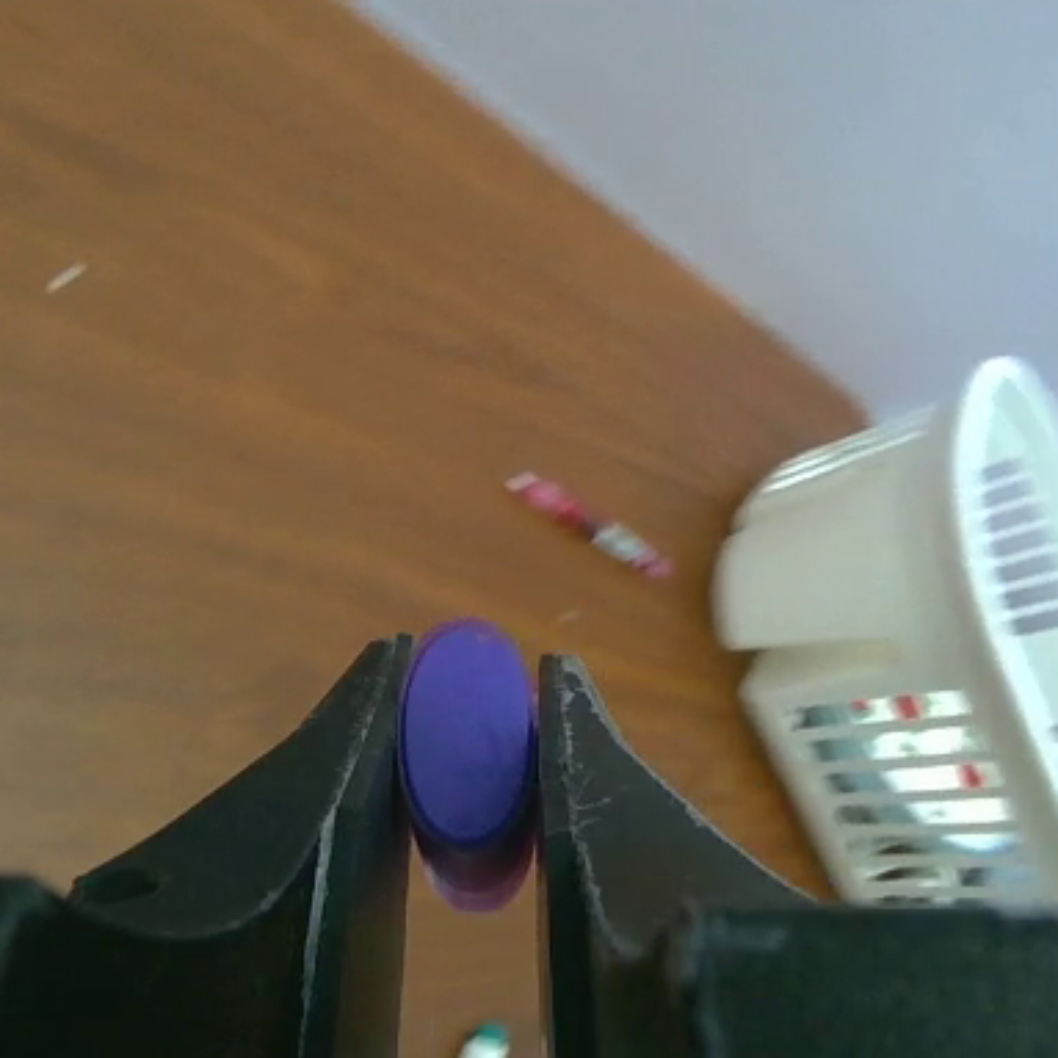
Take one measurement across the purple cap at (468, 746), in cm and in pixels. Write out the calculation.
Actual size ≈ 3.3 cm
Endpoints: (468, 620), (468, 910)
Size in the image = 910 - 620 = 290 px
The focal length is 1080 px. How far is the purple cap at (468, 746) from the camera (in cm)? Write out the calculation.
Distance from the camera = focal length · actual size / size in the image = 1080 · 3.3 / 290 = 12.3 cm
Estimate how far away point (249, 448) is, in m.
0.386
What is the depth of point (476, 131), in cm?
55.7
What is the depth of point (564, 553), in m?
0.521
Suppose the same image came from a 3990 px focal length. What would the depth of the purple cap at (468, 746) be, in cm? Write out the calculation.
Distance from the camera = focal length · actual size / size in the image = 3990 · 3.3 / 290 = 45.4 cm
